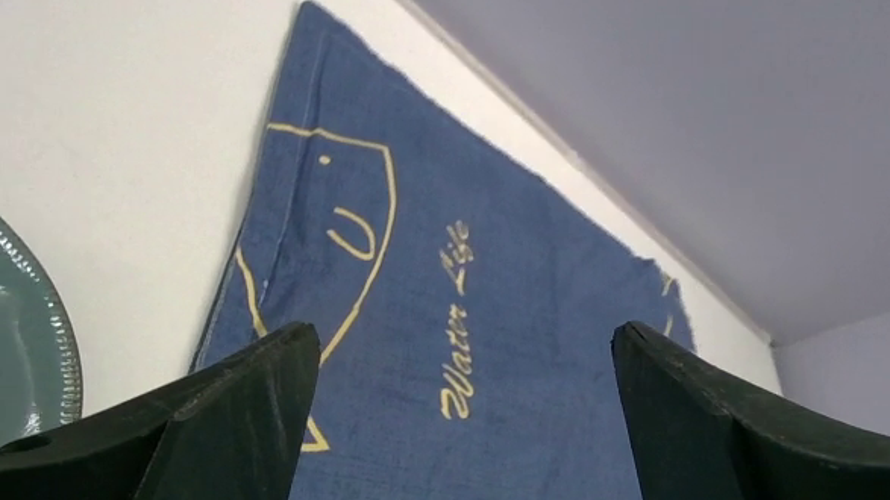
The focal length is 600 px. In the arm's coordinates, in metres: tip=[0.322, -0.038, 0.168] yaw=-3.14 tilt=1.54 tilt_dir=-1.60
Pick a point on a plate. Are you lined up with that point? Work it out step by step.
Plate: at (38, 347)
Where the gripper would land, going straight down: (197, 473)
Gap right in the picture ≈ -0.071 m
Gap up in the picture ≈ 0.026 m
Picture right, in the arm's axes = (cos(yaw), sin(yaw)) = (cos(-3.14), sin(-3.14)) = (-1.000, -0.002)
Picture up, in the arm's axes = (-sin(yaw), cos(yaw)) = (0.002, -1.000)
Move = gap right × picture right + gap up × picture up = -0.071 × (-1.000, -0.002) + 0.026 × (0.002, -1.000) = (0.071, -0.026) m
Target = tip + move = (0.322, -0.038) + (0.071, -0.026) = (0.393, -0.064) m
Distance to move = √(0.071² + (-0.026)²) = 0.076 m
Lined up (within 0.02 m)? 0.076 ≥ 0.02, so no
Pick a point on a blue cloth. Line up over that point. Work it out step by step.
Blue cloth: at (466, 491)
Where the gripper would land, going straight down: (197, 473)
Gap right in the picture ≈ 0.150 m
Gap up in the picture ≈ 0.024 m (as if seen from straight overhead; perspective puts the point's pixel below the landing spot)
Picture right, in the arm's axes = (cos(yaw), sin(yaw)) = (cos(-3.14), sin(-3.14)) = (-1.000, -0.002)
Picture up, in the arm's axes = (-sin(yaw), cos(yaw)) = (0.002, -1.000)
Move = gap right × picture right + gap up × picture up = 0.150 × (-1.000, -0.002) + 0.024 × (0.002, -1.000) = (-0.150, -0.024) m
Target = tip + move = (0.322, -0.038) + (-0.150, -0.024) = (0.172, -0.062) m
Distance to move = √((-0.150)² + (-0.024)²) = 0.152 m
Lined up already (within 0.02 m)? 0.152 ≥ 0.02, so no
